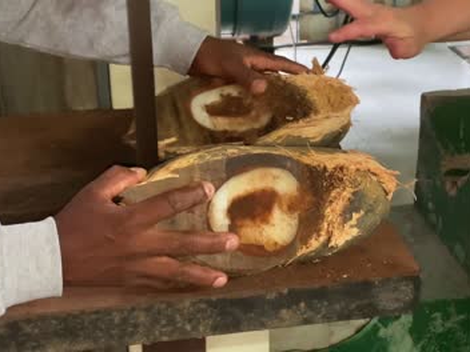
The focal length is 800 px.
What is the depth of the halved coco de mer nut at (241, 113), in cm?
95.0
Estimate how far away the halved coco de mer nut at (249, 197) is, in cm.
76.9
